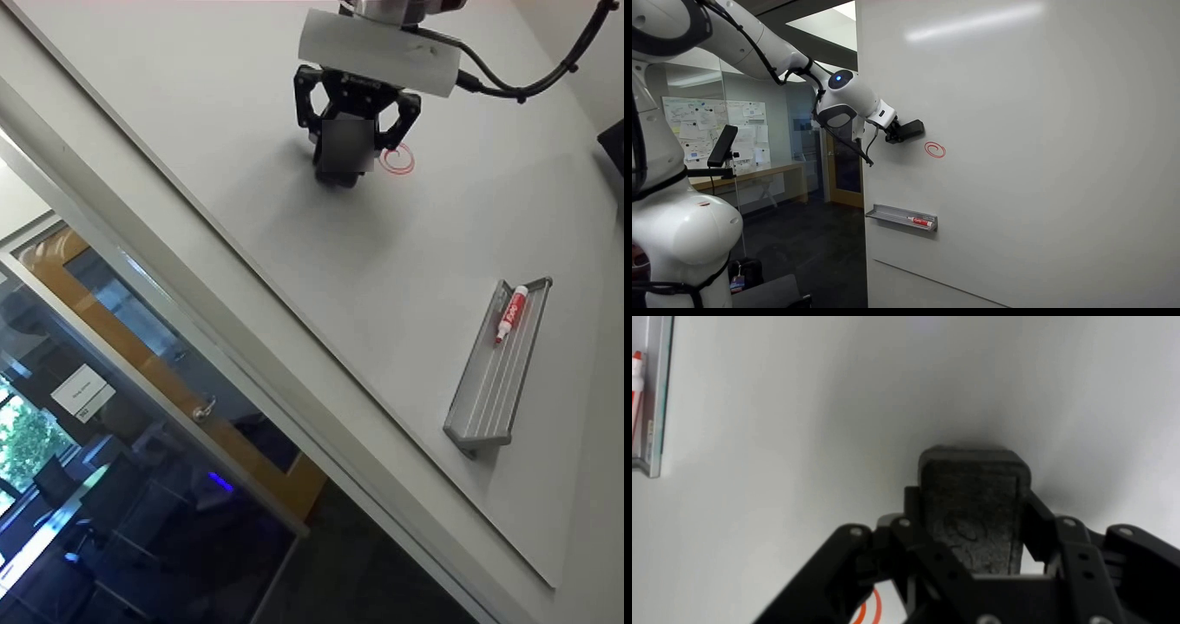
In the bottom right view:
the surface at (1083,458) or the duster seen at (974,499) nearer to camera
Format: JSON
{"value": "duster seen at (974,499)"}
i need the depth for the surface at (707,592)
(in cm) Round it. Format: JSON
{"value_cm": 34}
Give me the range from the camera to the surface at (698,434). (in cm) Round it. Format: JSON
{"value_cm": 31}
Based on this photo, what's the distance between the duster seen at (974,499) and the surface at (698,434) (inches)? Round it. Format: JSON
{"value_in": 11}
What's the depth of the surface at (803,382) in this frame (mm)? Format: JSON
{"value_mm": 250}
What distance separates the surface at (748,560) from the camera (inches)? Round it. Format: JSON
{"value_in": 12}
